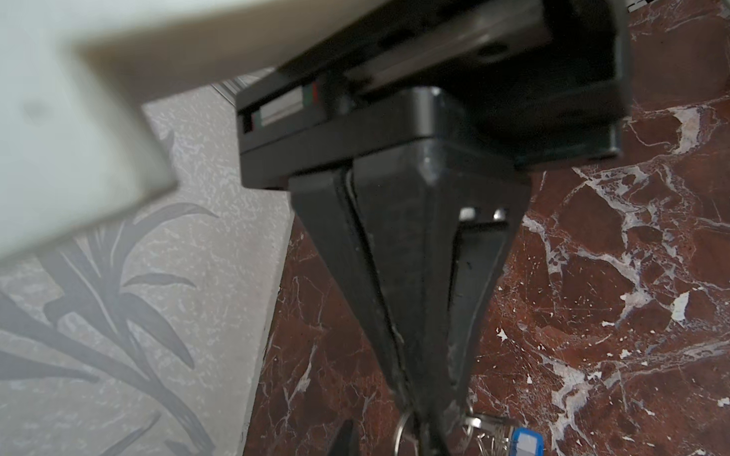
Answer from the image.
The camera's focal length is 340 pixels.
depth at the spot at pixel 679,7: 16.5 inches
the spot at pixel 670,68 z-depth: 15.3 inches
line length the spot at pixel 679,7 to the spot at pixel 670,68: 3.9 inches
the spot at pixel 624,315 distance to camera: 11.7 inches
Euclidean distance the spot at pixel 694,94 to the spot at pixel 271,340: 25.7 inches
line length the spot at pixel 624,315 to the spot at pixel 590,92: 12.9 inches
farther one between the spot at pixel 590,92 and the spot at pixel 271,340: The spot at pixel 271,340
